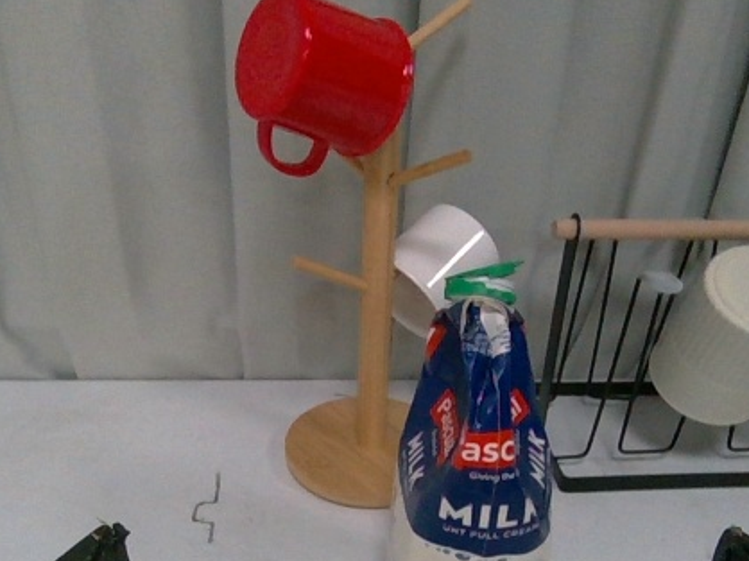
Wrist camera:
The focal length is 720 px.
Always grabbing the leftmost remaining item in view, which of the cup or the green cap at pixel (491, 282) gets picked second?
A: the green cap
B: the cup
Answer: A
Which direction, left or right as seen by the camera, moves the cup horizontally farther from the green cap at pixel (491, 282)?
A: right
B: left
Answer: B
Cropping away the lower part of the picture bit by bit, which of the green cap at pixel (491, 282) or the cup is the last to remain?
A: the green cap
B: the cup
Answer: B
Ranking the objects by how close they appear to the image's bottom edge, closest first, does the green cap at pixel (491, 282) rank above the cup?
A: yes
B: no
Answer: A
